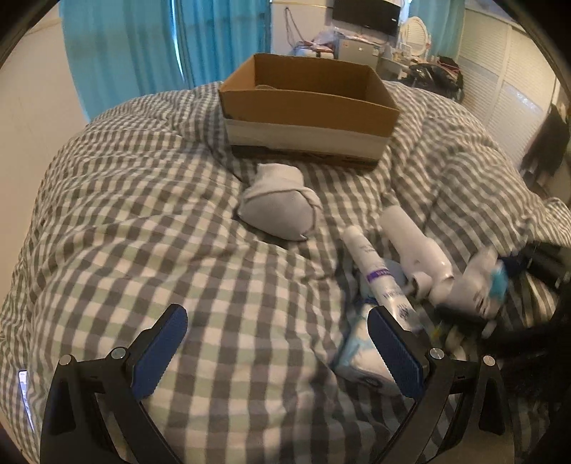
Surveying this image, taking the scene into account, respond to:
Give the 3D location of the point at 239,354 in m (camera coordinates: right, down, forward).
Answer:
(-0.020, 0.060, 0.107)

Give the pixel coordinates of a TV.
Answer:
(367, 21)

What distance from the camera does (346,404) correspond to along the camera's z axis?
10.8 centimetres

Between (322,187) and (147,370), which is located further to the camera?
(322,187)

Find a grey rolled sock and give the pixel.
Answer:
(278,207)

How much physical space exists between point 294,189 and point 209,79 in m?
2.340

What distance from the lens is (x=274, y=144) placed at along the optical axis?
0.878 feet

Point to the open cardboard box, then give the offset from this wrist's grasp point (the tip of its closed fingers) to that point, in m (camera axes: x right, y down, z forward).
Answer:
(306,106), offset (0.034, -0.190, 0.081)

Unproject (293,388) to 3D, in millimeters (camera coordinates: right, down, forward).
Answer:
(9, 78, 100)

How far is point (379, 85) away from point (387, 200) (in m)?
0.188

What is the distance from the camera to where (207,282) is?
136 mm

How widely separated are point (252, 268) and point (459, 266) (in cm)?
19.6

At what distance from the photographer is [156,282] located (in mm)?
122

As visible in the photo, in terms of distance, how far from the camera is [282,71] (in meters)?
0.309

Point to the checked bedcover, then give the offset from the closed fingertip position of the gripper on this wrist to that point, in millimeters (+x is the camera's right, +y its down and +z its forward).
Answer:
(142, 213), offset (-113, -60, 29)

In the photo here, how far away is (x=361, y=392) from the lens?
117mm

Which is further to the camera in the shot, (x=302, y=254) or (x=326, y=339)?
(x=302, y=254)

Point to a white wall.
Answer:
(28,106)

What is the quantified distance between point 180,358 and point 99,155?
1.023ft

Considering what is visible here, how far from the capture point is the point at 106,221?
140 mm

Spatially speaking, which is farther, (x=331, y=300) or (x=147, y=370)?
(x=331, y=300)

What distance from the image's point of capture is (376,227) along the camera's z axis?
22.9cm
